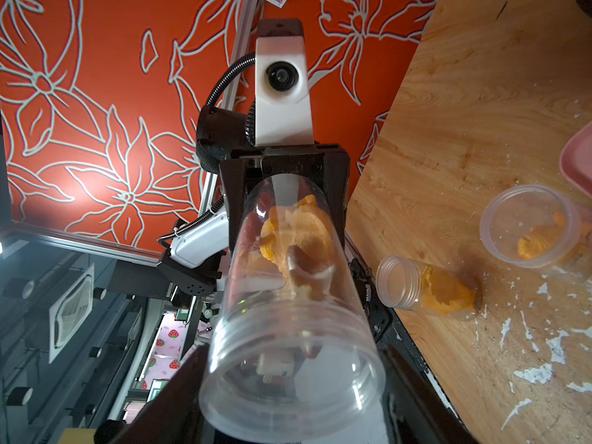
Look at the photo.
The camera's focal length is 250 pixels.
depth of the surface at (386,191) 61.0cm
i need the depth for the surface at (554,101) 30.8cm
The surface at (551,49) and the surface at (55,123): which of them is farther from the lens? the surface at (55,123)
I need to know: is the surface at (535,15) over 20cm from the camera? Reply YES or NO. YES
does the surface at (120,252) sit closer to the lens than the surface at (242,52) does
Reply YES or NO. NO
